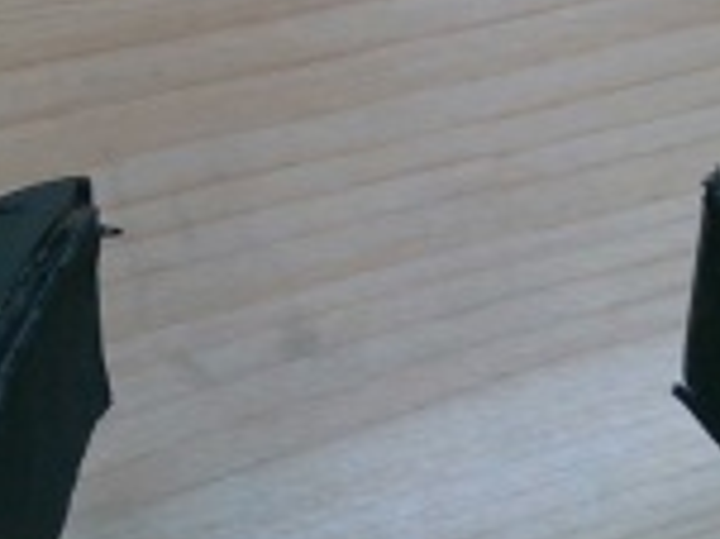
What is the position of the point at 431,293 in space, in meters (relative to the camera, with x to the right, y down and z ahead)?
(0.011, 0.003, 0.162)

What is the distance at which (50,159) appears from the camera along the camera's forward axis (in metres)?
0.163

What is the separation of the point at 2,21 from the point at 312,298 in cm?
7.4

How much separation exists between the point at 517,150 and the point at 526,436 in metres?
0.050

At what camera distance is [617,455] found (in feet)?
0.504

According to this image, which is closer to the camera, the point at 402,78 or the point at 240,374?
the point at 240,374

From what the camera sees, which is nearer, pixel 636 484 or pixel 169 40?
pixel 636 484

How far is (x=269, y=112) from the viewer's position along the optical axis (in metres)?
0.173

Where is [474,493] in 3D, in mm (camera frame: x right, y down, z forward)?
(15, 31, 148)

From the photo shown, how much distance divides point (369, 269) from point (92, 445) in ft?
0.161

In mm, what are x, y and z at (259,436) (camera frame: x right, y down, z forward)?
(-14, 23, 147)

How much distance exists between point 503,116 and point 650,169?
0.026 meters

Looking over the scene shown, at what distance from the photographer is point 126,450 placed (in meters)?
0.143

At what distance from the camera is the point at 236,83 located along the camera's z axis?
0.175 meters

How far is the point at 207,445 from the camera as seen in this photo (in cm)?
14.5

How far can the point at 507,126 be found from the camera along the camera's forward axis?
178 millimetres

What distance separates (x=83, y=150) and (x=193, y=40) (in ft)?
0.096

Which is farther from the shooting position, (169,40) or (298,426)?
(169,40)

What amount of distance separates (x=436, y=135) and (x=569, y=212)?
0.083 feet

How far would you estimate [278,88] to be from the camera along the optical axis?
17.6 centimetres

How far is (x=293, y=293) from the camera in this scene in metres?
0.158
